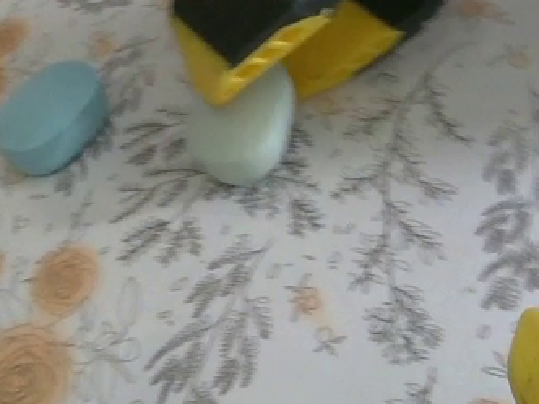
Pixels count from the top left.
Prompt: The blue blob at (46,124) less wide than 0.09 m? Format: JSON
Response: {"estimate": true}

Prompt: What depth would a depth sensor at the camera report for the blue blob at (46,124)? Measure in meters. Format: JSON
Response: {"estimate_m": 0.285}

